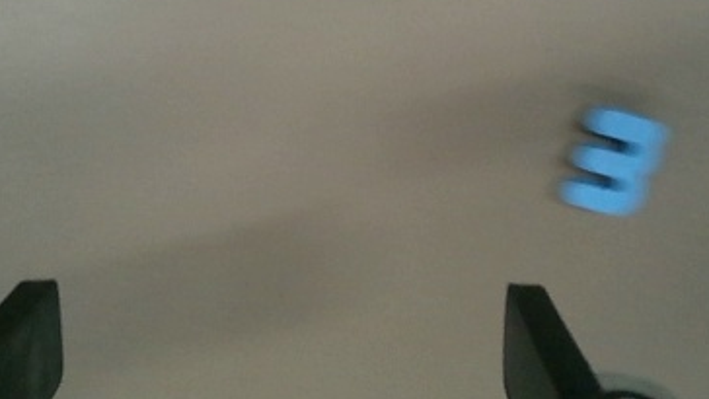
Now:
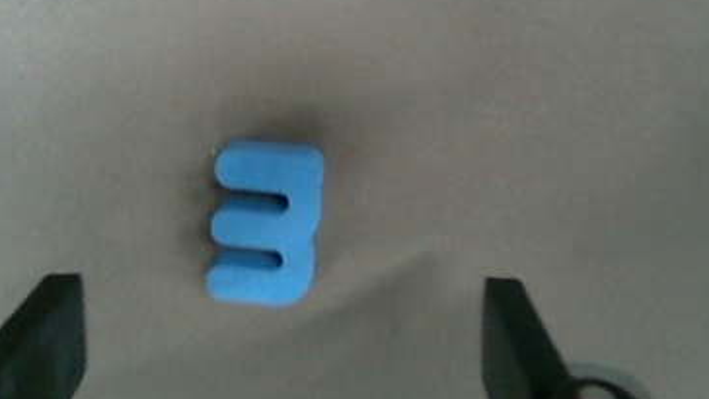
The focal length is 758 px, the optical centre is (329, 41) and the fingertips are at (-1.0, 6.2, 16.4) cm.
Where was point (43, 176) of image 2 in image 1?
[471, 108]
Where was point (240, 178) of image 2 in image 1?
[607, 127]
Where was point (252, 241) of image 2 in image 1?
[600, 169]
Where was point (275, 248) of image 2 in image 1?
[618, 176]
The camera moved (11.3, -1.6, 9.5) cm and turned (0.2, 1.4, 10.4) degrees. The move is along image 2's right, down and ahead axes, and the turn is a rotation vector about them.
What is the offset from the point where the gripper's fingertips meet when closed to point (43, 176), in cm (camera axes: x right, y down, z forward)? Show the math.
In image 1: (471, 108)
Lens distortion: small
Without the rotation = (471, 108) rotated by (-0.2, -1.4, -10.4) degrees = (462, 85)
Parallax in x = 462 - 43 = 419 px
Pixels from centre = 462 - 329 = 133 px
Depth = (focal length * move right - pixels from centre * move ahead) / parallax = (758 * 11.3 - 133 * 9.5) / 419 = (8565.4 - 1263.5) / 419 = 7301.9 / 419 = 17.4 cm
Right of the camera = (x - centre x) * depth / focal length = (43 - 329) * 17.4 / 758 = -6.6 cm
Down from the camera = (y - centre y) * depth / focal length = (176 - 41) * 17.4 / 758 = 3.1 cm
From the fingertips = (right, down, depth) - fingertips = (-6.6, 3.1, 17.4) - (-1.0, 6.2, 16.4) = (-5.6, -3.1, 1.0) cm
If I closed now, would that point be between the fingertips? no
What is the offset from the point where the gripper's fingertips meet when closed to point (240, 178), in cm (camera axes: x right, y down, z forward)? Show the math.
In image 1: (607, 127)
Lens distortion: small
Without the rotation = (607, 127) rotated by (-0.2, -1.4, -10.4) degrees = (597, 79)
Parallax in x = 597 - 240 = 357 px
Pixels from centre = 597 - 329 = 268 px
Depth = (focal length * move right - pixels from centre * move ahead) / parallax = (758 * 11.3 - 268 * 9.5) / 357 = (8565.4 - 2546) / 357 = 6019.4 / 357 = 16.9 cm
Right of the camera = (x - centre x) * depth / focal length = (240 - 329) * 16.9 / 758 = -2.0 cm
Down from the camera = (y - centre y) * depth / focal length = (178 - 41) * 16.9 / 758 = 3.1 cm
From the fingertips = (right, down, depth) - fingertips = (-2.0, 3.1, 16.9) - (-1.0, 6.2, 16.4) = (-1.0, -3.1, 0.5) cm
If I closed now, would that point be between the fingertips? no
